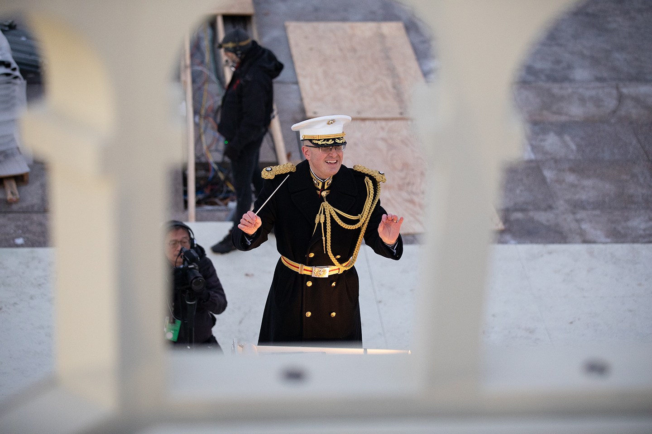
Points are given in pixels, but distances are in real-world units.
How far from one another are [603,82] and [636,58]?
1239 millimetres

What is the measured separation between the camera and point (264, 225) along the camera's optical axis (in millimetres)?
7426

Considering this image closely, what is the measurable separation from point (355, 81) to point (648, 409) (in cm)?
1307

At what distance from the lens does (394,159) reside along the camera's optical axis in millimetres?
14094

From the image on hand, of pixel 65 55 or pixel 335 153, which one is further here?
pixel 335 153

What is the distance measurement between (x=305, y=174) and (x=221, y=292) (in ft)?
3.34

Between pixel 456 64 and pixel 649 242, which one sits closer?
pixel 456 64

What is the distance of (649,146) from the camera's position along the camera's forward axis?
49.9ft

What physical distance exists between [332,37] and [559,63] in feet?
8.42

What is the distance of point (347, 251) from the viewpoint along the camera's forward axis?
7.39 metres

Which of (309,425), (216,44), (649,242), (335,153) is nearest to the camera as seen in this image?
(309,425)

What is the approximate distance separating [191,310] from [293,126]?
1.08 meters

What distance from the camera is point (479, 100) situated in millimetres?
3068

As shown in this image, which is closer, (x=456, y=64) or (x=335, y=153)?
(x=456, y=64)

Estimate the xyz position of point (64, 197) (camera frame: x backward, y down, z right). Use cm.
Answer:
(-315, -4, -51)

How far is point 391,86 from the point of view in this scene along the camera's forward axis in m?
16.4

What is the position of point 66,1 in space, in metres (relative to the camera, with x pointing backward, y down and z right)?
(-2.76, -0.37, -0.44)

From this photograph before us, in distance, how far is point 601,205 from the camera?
1366 cm

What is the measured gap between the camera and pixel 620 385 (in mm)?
3631

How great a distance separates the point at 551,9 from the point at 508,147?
300 mm

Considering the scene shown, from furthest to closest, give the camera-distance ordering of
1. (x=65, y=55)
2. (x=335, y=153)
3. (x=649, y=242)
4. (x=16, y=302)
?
(x=649, y=242)
(x=16, y=302)
(x=335, y=153)
(x=65, y=55)

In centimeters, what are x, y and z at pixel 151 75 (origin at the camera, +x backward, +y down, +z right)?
(-295, -26, -32)

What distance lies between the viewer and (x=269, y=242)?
12187mm
